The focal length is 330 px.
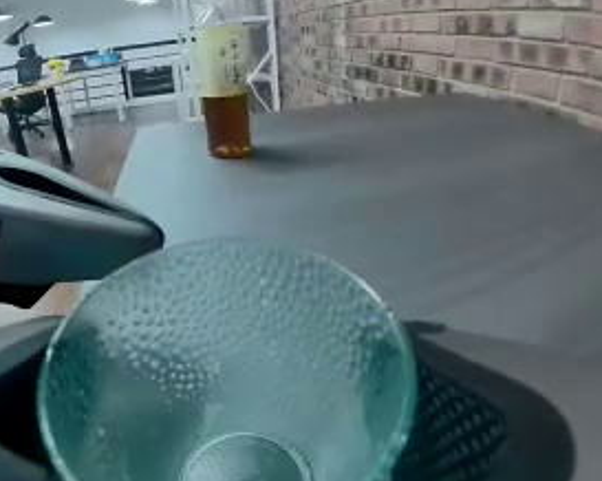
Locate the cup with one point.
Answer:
(228, 409)

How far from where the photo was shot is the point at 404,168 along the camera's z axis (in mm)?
383

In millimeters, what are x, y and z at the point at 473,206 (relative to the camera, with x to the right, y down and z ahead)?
(163, -27, 311)

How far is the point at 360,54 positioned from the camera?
115.7 centimetres

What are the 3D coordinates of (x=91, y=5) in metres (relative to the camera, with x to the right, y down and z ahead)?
(-2.819, -3.180, 3.200)

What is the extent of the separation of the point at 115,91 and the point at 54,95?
188.3 cm

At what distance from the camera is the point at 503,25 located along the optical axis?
1.999 ft

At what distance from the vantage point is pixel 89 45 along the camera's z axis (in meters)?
3.428

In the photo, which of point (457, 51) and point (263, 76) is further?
point (263, 76)

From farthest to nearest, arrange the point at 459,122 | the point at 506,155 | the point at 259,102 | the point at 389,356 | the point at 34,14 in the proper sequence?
the point at 34,14 > the point at 259,102 > the point at 459,122 > the point at 506,155 > the point at 389,356

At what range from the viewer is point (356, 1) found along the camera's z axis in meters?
1.057

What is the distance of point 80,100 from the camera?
355.9 centimetres

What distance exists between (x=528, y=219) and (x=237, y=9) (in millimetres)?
2942

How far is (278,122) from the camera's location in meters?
0.557

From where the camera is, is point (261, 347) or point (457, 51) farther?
point (457, 51)

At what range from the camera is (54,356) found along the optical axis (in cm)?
6.7

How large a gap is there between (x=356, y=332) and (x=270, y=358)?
2.5 centimetres

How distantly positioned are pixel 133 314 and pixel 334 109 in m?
0.633
